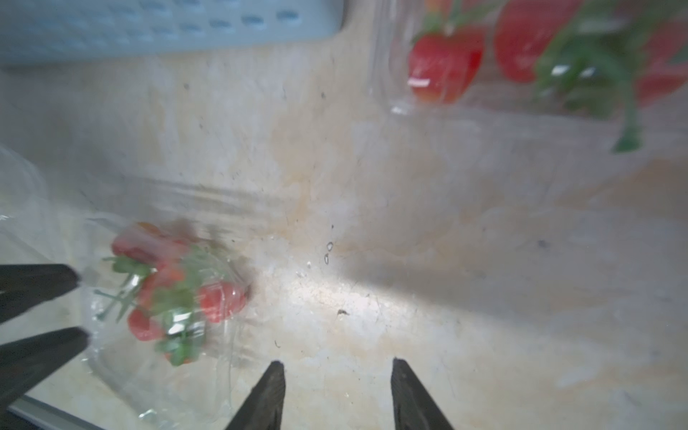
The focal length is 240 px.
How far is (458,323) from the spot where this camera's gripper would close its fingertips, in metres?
0.058

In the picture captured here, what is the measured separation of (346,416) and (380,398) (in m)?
0.027

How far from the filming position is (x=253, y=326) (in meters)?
0.151

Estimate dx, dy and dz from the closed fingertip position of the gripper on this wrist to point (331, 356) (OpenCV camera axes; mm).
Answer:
(-6, 21, 44)

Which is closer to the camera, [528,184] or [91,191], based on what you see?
[528,184]

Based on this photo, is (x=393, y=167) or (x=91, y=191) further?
(x=91, y=191)

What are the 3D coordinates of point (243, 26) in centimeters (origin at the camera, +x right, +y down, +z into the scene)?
(-3.7, -7.1, 9.3)

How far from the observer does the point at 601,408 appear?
4.08 inches

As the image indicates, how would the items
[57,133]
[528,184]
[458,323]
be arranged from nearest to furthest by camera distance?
[528,184]
[458,323]
[57,133]

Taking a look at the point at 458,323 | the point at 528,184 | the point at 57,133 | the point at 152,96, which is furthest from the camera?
the point at 57,133

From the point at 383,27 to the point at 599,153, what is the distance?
0.090 meters

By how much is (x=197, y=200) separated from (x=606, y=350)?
8.17 inches

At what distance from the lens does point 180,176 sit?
142 millimetres

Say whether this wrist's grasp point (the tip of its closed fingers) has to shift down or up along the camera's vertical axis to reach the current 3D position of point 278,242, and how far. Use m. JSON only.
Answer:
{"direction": "up", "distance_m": 0.041}

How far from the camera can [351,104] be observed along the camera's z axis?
0.106 meters

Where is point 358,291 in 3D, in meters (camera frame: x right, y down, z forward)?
(0.010, 0.033, 0.125)

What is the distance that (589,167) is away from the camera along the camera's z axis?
0.087 meters

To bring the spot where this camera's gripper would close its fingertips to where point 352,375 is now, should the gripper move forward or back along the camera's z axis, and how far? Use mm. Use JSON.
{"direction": "forward", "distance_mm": 42}

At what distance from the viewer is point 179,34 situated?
0.100 metres

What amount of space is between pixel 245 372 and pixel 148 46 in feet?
0.591

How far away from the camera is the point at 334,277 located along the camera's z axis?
12.7 cm

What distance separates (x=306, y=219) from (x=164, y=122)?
0.098 metres

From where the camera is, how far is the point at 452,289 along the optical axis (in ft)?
0.364

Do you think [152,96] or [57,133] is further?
[57,133]

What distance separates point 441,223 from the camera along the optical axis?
106 millimetres

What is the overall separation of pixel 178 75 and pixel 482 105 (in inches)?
5.82

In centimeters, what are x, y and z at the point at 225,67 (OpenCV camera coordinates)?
(-5.7, -7.2, 11.9)
